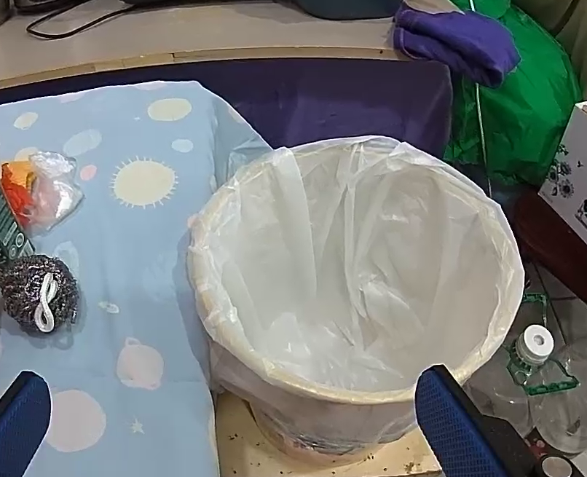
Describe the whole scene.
A round bin lined with a translucent white bag stands beside a surface covered with a light blue, space-patterned cloth. On the cloth are a dark scouring ball with a white loop and a small clear plastic packet with orange and red on it. Around them are a purple cloth, a shiny green bag and some clear plastic bottles, with two dark blue gripper fingers at the bottom of the view.
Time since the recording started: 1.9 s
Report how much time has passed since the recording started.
1.9 s have passed since the recording started.
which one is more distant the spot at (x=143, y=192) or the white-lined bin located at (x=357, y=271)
the white-lined bin located at (x=357, y=271)
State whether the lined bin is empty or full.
It looks empty.
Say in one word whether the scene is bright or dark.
Bright
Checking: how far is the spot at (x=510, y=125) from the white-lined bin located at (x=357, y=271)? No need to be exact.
about 46 cm
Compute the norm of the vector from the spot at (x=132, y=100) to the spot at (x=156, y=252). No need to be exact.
about 26 cm
